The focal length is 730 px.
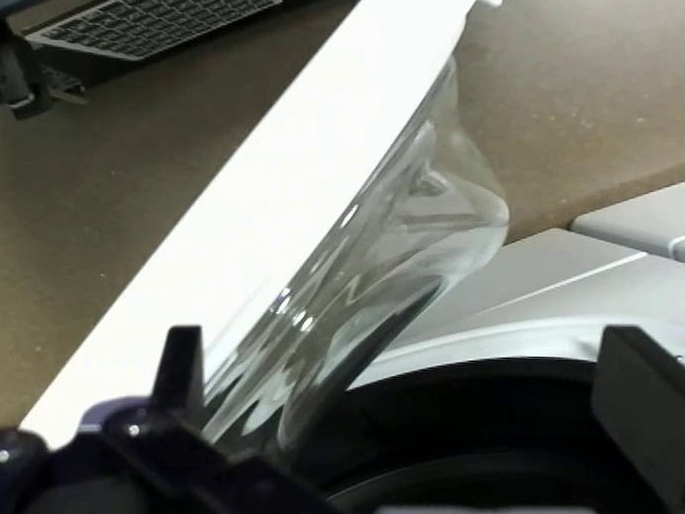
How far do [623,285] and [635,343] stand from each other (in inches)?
24.26

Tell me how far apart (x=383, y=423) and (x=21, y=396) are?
64.2 centimetres

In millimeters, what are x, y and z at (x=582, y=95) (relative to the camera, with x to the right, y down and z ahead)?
(315, -214, 1019)

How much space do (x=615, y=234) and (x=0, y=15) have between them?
2.549ft

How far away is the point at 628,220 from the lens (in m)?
0.931

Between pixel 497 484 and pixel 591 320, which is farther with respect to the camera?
pixel 591 320

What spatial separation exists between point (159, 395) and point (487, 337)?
58.2 cm

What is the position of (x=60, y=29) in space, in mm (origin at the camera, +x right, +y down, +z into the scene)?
(-243, -196, 608)

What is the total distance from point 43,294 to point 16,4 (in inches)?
30.38

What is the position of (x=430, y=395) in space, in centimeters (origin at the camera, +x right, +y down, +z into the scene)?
(7.4, 11.9, 63.7)

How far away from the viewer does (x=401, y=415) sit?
2.077ft

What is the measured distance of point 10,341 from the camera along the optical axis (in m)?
1.012

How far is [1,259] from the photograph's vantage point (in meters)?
0.996

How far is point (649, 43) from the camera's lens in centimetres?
101.7

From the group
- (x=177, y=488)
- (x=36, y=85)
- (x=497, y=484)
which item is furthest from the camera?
(x=497, y=484)

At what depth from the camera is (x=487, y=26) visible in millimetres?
997

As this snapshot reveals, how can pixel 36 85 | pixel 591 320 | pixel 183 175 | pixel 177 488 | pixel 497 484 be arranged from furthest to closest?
pixel 183 175 → pixel 591 320 → pixel 497 484 → pixel 36 85 → pixel 177 488

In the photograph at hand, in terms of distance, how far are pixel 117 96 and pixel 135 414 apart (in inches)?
36.92

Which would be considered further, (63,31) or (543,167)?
(543,167)

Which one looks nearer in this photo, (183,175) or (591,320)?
(591,320)

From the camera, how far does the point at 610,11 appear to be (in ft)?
3.302

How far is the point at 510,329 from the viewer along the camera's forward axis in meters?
0.677

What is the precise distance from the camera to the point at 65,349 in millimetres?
1018
